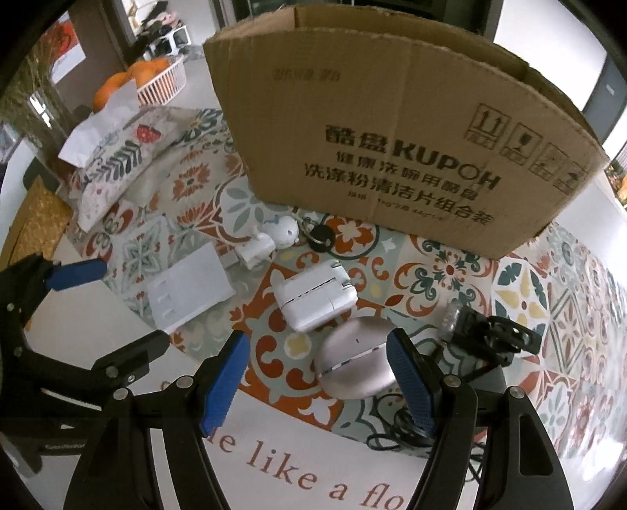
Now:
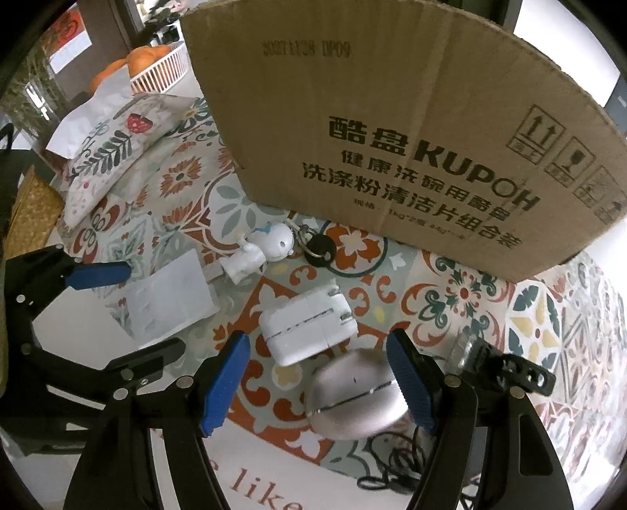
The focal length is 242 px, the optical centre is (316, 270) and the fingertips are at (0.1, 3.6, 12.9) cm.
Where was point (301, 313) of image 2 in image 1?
[310, 284]
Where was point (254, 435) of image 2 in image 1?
[269, 406]
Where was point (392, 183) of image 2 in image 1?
[377, 175]
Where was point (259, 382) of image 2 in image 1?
[273, 355]
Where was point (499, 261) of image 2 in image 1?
[478, 239]
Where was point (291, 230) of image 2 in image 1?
[296, 222]
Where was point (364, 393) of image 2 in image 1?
[366, 352]
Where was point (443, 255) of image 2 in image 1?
[428, 238]
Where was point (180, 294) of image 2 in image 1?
[198, 282]
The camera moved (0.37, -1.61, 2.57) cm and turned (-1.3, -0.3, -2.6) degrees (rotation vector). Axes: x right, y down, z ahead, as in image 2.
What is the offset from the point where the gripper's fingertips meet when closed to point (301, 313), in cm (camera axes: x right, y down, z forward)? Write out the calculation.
In image 1: (310, 284)
Lens distortion: small
With the camera's turn undone = (310, 284) rotated by (1.3, 0.3, 2.6) degrees = (311, 278)
Parallax in y = 278 - 313 = -35 px
Pixels from centre = 278 - 270 = 8 px
Depth = (focal length * move down - pixels from centre * move ahead) / parallax = (242 * (-1.61) - 8 * 2.57) / (-35) = (-389.62 - 20.56) / (-35) = -410.18 / (-35) = 11.7 cm
Right of the camera = (x - centre x) * depth / focal length = (301 - 316) * 11.7 / 242 = -0.7 cm
Down from the camera = (y - centre y) * depth / focal length = (313 - 270) * 11.7 / 242 = 2.1 cm
Offset = (right, down, depth) - fingertips = (-0.7, 2.1, 11.7) - (0.1, 3.6, 12.9) = (-0.8, -1.5, -1.2) cm
Between the fingers? maybe
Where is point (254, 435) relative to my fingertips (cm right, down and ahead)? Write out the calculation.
In image 1: (269, 406)
Lens distortion: too large to triangulate
Depth by eye ~ 12.7 cm
Right of the camera ~ -4.1 cm
Down from the camera ~ 10.7 cm
Offset = (right, down, depth) - fingertips = (-4.1, 10.7, 12.7) - (0.1, 3.6, 12.9) = (-4.2, 7.1, -0.2) cm
Between the fingers? no
